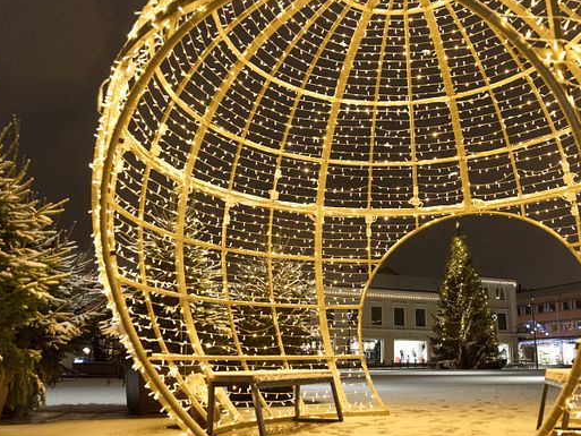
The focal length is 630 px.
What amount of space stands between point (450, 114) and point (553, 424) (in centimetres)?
433

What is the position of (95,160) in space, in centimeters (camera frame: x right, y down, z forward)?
(-138, -41, 460)

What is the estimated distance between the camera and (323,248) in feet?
23.1

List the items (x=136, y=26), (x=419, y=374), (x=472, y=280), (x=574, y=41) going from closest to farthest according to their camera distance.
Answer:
(x=136, y=26) → (x=574, y=41) → (x=419, y=374) → (x=472, y=280)

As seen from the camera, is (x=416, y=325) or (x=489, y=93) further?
(x=416, y=325)

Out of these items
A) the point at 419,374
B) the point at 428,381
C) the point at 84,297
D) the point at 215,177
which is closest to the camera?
the point at 215,177

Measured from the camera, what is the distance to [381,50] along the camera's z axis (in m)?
7.09

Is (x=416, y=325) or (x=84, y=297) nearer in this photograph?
(x=84, y=297)

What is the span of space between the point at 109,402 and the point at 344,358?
4.35 meters

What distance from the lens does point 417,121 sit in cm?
725

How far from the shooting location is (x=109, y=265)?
4.47m

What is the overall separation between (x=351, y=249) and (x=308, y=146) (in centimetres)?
129

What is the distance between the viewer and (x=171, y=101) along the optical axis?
5714 mm

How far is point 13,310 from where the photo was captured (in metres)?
5.01

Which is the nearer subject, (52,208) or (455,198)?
(52,208)

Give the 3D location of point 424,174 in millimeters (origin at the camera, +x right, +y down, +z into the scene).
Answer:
(1546, -498, 7243)

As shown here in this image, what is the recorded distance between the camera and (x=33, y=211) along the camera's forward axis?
18.9 ft

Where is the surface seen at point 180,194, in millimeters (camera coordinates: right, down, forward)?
(-993, -216, 5839)

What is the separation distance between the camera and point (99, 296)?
28.9 ft

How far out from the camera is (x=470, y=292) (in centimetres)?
2527

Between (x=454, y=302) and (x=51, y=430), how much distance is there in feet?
69.7

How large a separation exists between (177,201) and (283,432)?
8.20 feet

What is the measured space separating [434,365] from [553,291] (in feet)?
70.9
